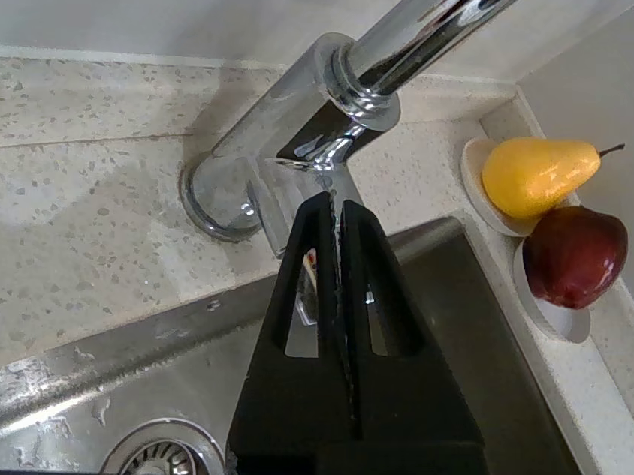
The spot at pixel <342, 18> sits 26cm from the camera.
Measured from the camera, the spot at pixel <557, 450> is 44cm away.
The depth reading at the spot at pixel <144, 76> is 23cm.
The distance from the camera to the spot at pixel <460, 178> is 46cm.
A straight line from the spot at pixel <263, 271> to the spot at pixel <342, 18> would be 14cm long.
